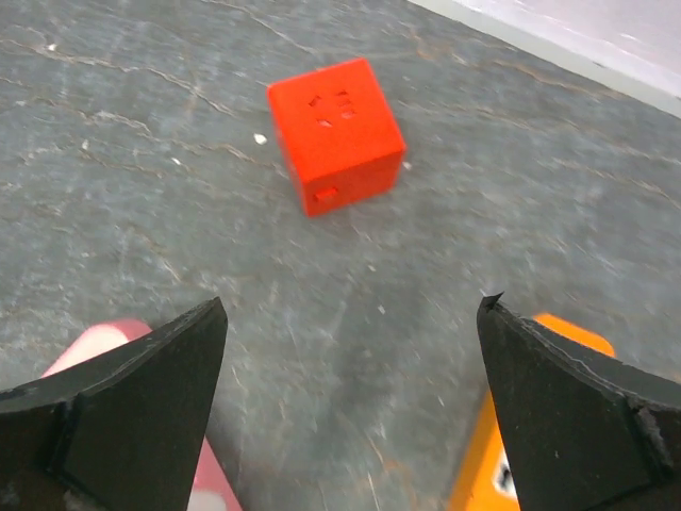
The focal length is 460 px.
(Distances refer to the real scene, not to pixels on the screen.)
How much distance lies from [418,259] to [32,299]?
23.0 centimetres

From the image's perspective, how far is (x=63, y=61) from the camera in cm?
31.4

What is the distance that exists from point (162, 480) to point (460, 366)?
7.91 inches

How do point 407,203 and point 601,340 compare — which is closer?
point 601,340

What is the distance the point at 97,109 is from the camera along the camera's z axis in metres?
0.31

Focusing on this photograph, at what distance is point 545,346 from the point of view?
9.9cm

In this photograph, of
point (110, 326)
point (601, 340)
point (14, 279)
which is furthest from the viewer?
point (14, 279)

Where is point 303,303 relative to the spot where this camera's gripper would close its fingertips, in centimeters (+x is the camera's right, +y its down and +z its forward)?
(-2.5, 1.2, 12.7)

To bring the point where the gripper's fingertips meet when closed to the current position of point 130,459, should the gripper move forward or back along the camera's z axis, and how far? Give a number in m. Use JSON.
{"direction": "back", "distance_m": 0.062}

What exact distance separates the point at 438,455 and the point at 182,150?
9.55 inches

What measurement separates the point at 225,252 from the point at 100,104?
0.13m

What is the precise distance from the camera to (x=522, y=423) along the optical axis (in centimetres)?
10.9

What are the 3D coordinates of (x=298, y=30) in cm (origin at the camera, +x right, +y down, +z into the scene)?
(-2.9, -15.9, 32.6)

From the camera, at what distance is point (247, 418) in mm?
258

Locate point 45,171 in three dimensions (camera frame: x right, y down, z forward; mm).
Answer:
(-185, -52, 293)

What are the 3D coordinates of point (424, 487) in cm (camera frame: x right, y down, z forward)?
(4.6, 12.8, 25.1)

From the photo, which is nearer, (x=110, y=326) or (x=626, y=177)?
(x=110, y=326)

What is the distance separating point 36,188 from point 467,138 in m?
0.28

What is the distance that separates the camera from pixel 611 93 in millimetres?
321

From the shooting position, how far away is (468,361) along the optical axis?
0.27 metres

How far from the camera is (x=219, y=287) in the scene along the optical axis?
277mm

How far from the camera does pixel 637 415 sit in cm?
6.4

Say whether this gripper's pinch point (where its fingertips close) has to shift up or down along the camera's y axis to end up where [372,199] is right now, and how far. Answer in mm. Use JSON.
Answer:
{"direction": "up", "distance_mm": 53}

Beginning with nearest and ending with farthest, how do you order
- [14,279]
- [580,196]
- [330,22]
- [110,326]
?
[110,326], [14,279], [580,196], [330,22]

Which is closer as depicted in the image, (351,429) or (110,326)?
(110,326)

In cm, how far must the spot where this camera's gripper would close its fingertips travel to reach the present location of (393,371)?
13.1

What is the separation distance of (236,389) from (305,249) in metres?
0.09
